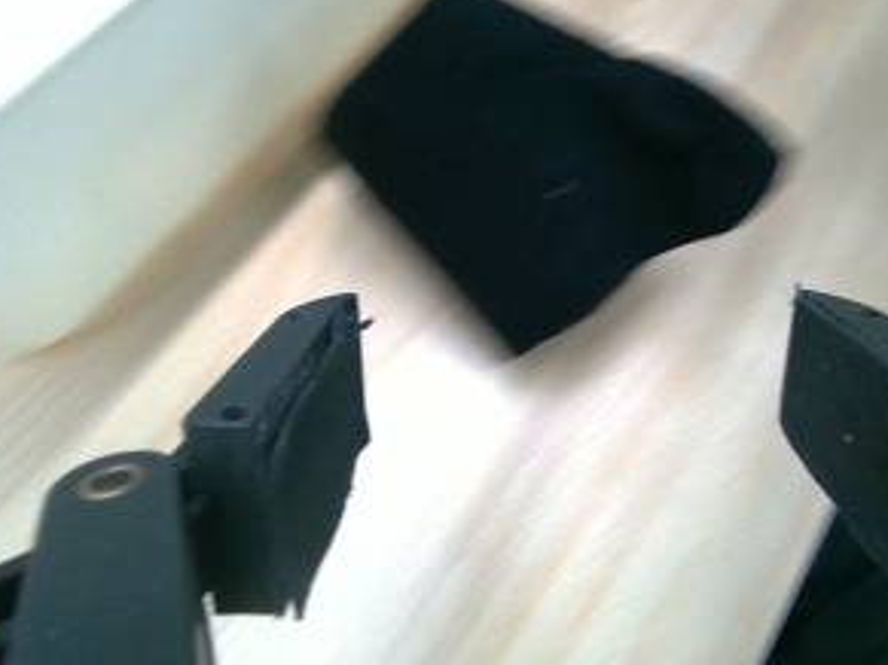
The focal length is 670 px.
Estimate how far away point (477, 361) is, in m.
0.191
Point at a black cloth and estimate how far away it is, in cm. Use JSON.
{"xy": [547, 157], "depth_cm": 16.9}
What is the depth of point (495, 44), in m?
0.175
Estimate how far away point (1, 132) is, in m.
0.135
